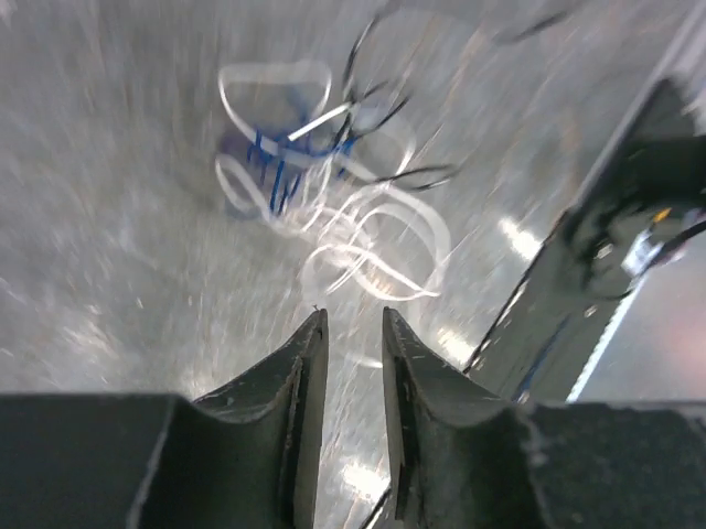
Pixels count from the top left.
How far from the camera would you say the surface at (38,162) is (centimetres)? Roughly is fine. 21
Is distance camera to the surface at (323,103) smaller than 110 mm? no
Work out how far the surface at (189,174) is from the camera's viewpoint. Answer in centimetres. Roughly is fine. 24
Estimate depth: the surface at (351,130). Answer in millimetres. 278
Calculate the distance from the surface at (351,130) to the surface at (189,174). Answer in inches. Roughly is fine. 4
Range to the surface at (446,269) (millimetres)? 321
